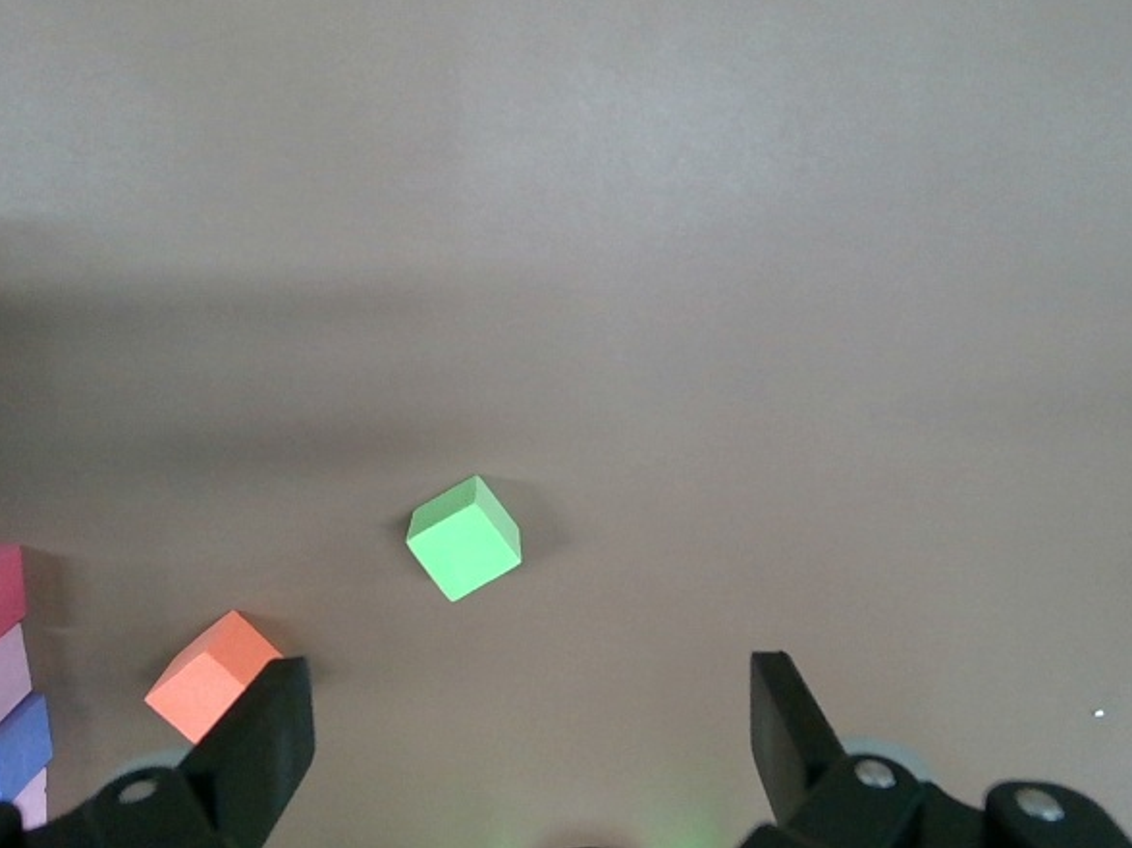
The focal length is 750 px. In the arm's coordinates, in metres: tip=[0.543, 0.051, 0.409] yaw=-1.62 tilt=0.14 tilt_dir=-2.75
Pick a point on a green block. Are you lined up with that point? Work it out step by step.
Green block: at (459, 534)
Going straight down, the gripper lands at: (530, 341)
Offset right in the image ≈ -0.054 m
Offset up in the image ≈ -0.128 m
Image right, in the arm's axes = (cos(yaw), sin(yaw)) = (cos(-1.62), sin(-1.62)) = (-0.049, -0.999)
Image up, in the arm's axes = (-sin(yaw), cos(yaw)) = (0.999, -0.049)
Move = offset right · image right + offset up · image up = -0.054 · (-0.049, -0.999) + (-0.128) · (0.999, -0.049) = (-0.125, 0.060) m
Goal = tip + move = (0.543, 0.051) + (-0.125, 0.060) = (0.418, 0.111) m
Length of the move = √((-0.125)² + 0.060²) = 0.139 m
Lined up (within 0.02 m)? 0.139 ≥ 0.02, so no
